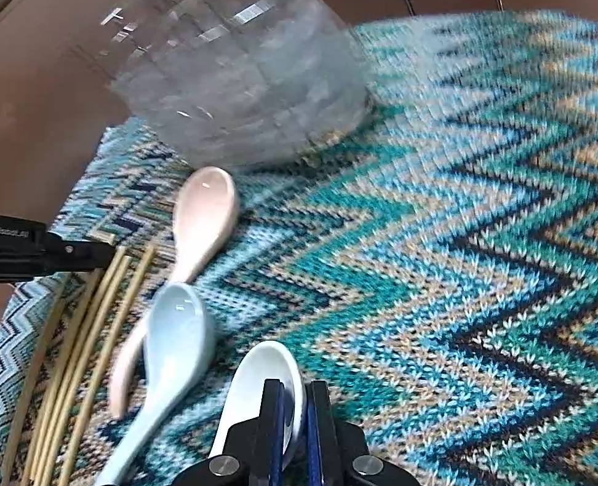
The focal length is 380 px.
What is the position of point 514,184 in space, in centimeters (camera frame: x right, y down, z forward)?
(9.4, -2.8, 14.7)

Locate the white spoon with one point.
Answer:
(260, 386)

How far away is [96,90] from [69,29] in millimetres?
103

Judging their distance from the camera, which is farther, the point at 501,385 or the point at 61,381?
the point at 61,381

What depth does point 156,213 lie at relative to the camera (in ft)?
0.883

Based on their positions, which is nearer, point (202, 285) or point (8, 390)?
point (202, 285)

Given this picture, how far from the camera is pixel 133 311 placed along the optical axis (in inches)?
8.49

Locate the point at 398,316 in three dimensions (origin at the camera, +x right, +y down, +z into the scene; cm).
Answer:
(3.8, 2.7, 13.8)

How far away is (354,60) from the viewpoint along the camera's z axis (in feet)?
0.634

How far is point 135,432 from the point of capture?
0.151 m

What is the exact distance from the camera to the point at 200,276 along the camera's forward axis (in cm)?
20.4

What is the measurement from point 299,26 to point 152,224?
0.173 metres

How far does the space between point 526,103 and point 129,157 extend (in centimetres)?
36.9

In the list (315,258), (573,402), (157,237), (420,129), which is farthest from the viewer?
(157,237)

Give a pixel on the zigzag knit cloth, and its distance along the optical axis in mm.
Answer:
(531, 275), 121 mm

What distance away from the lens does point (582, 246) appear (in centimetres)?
11.7

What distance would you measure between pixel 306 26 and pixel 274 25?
0.64 inches

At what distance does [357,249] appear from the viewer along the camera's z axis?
165mm

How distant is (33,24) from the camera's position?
13.63 inches
